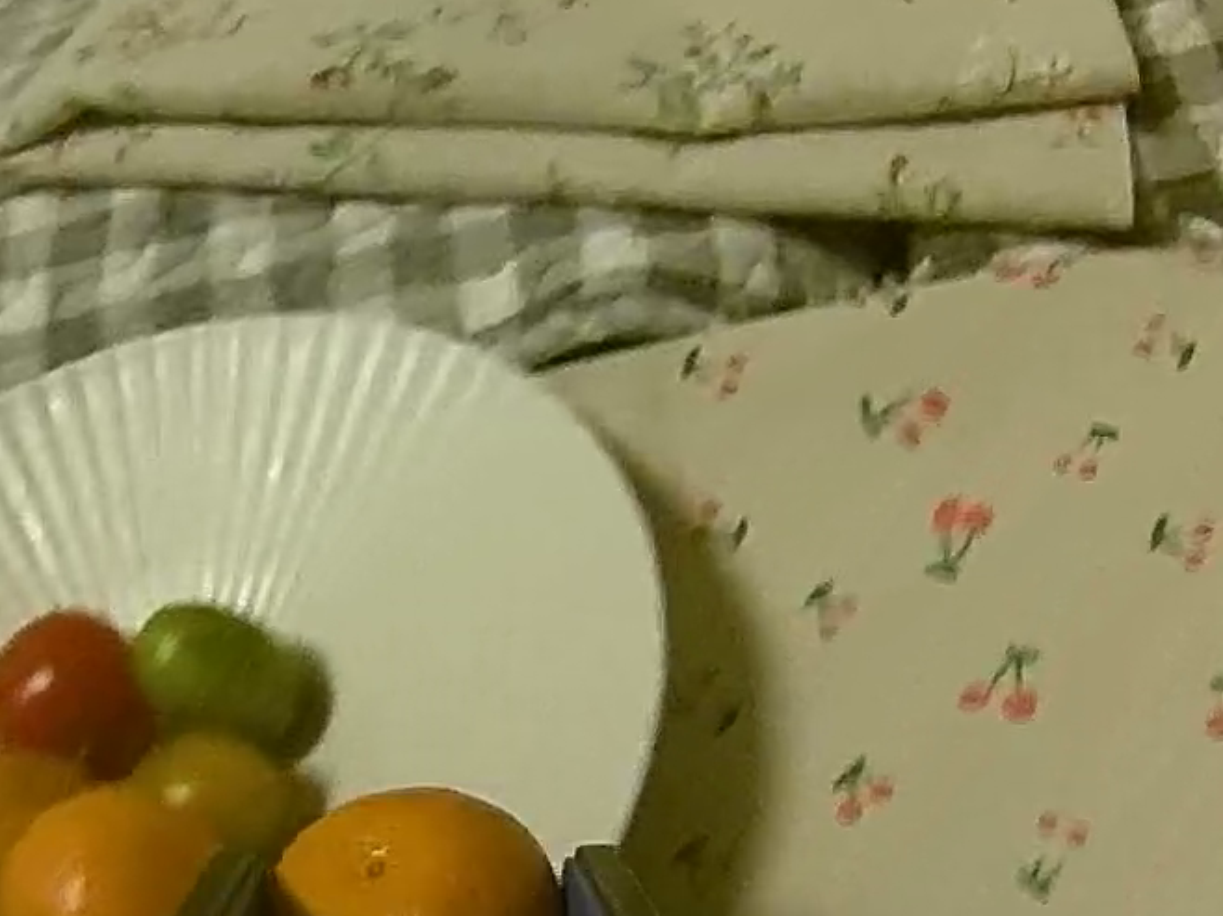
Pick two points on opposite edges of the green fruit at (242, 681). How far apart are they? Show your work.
True size ≈ 3.6 cm
Edge pixels: (132, 652), (311, 700)
Size in pixels = √((311 - 132)² + (700 - 652)²) = 185 px
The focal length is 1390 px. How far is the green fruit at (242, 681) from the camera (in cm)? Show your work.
Depth = focal length · true size / size in pixels = 1390 · 3.6 / 185 = 27.0 cm
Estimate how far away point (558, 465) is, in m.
0.25
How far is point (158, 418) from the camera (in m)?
0.31
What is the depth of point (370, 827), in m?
0.13
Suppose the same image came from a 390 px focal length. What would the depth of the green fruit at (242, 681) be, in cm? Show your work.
Depth = focal length · true size / size in pixels = 390 · 3.6 / 185 = 7.6 cm
